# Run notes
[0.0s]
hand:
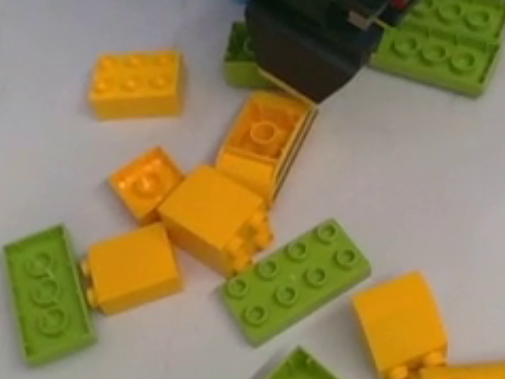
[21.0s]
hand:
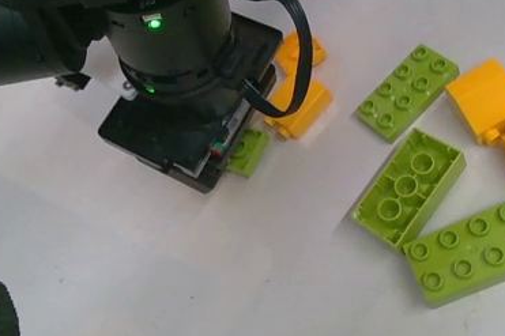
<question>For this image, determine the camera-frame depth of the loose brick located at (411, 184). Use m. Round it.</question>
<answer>0.30</answer>
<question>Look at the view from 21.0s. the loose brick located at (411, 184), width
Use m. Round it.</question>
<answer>0.04</answer>
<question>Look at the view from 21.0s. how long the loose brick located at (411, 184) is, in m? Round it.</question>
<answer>0.06</answer>
